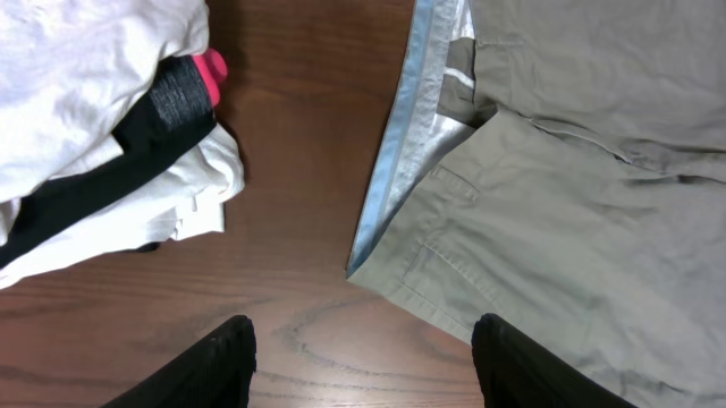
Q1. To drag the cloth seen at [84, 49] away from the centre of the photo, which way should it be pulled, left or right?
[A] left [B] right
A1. [A] left

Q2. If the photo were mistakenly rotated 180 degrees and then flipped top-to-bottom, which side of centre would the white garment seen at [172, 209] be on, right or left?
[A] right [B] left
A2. [A] right

